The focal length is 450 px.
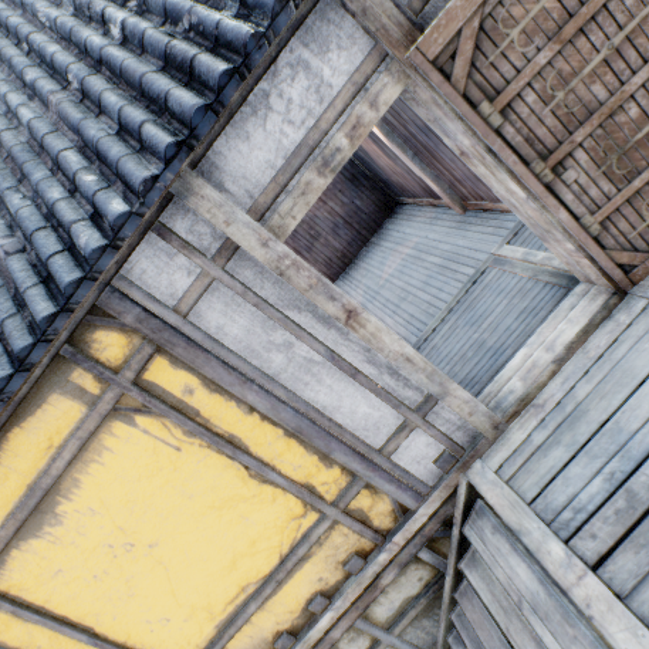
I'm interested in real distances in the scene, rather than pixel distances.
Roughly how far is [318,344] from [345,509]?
1339mm

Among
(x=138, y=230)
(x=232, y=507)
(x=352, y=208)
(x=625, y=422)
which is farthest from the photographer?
(x=352, y=208)

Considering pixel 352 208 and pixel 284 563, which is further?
pixel 352 208

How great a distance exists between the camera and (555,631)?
2.59 m

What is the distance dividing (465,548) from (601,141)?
9.57 feet

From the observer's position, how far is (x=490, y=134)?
271cm

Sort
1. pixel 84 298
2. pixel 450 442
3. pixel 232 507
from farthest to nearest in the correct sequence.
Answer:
pixel 450 442 > pixel 232 507 > pixel 84 298

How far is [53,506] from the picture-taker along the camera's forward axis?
9.49 feet

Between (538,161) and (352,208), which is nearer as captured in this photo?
(538,161)

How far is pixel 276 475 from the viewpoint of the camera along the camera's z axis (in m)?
3.16

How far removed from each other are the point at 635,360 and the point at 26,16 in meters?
4.68

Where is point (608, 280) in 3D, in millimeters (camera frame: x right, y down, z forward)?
(1957, -309, 3290)

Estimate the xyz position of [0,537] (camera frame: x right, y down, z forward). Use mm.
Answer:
(-2104, 1379, 2837)

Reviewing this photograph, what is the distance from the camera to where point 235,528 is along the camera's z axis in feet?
10.7

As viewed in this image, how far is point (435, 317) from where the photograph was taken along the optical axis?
5.16 meters

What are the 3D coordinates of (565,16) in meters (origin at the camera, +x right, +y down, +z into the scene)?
(1.27, -1.63, 2.46)

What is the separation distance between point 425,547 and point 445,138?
3035 millimetres

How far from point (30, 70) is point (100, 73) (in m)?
0.67

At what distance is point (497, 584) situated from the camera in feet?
10.5

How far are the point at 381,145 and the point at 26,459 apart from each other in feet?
18.1

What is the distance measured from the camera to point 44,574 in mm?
3017

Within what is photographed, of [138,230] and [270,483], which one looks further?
[270,483]

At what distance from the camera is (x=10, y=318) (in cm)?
206
